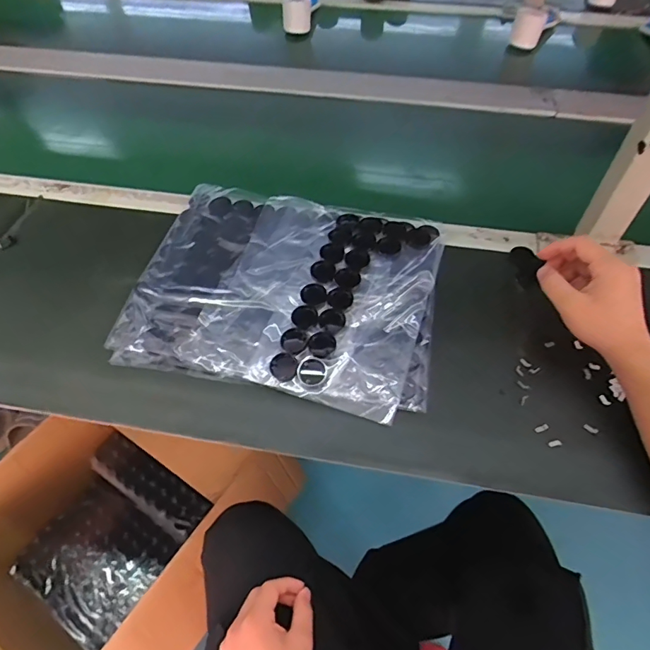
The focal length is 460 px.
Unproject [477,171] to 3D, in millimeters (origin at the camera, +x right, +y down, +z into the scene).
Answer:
(318, -319, 960)

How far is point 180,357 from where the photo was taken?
0.509 meters

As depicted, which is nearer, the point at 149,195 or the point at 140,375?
the point at 140,375

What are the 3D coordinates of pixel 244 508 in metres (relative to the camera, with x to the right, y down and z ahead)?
(-0.109, 0.249, 0.627)

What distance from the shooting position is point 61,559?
1000mm

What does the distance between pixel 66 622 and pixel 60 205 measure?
831 mm

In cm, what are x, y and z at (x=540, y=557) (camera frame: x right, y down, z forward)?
(28.5, 30.7, 61.1)

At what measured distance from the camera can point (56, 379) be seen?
51.1 centimetres

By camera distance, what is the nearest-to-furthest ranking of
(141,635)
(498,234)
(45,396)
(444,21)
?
(45,396)
(498,234)
(141,635)
(444,21)

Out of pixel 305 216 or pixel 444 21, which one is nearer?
pixel 305 216

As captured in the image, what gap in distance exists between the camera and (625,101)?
739mm

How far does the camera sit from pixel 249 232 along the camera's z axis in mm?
600

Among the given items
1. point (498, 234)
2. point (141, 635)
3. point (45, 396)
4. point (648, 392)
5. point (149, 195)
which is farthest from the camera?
point (141, 635)

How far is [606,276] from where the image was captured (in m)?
0.452

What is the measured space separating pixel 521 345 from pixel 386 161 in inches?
27.72

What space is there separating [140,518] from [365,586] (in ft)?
1.962

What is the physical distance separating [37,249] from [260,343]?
1.153 ft

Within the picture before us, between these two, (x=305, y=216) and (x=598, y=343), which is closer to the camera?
(x=598, y=343)

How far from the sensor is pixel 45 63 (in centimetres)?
111.3

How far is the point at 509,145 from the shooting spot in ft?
2.697

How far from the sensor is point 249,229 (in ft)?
1.976

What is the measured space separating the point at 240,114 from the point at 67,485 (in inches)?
35.38

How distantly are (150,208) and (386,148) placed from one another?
60.1 cm
